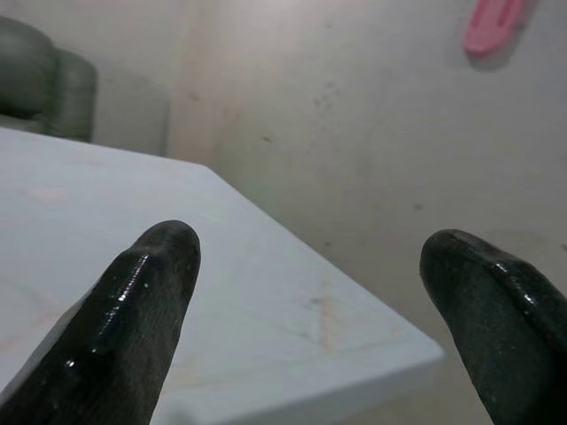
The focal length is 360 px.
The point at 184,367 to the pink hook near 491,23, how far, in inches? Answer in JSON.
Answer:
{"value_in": 28.7}
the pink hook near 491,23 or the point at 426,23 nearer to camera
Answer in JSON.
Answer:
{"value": "pink hook near 491,23"}
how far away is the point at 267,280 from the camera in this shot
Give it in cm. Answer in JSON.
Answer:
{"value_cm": 42.0}
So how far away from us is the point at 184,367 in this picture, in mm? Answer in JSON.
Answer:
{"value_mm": 242}
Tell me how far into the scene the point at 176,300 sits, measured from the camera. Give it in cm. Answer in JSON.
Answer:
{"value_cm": 8.4}
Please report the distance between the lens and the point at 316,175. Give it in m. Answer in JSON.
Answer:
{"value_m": 0.924}
